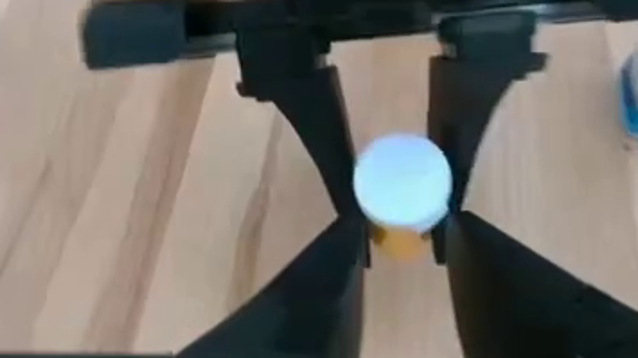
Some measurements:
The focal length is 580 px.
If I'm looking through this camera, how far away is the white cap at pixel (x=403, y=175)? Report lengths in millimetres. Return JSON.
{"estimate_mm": 159}
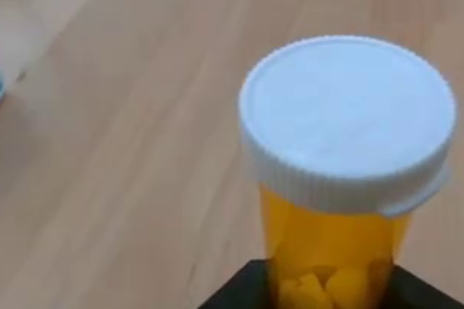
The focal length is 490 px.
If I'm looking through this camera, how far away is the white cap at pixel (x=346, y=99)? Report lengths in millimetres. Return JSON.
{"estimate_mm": 57}
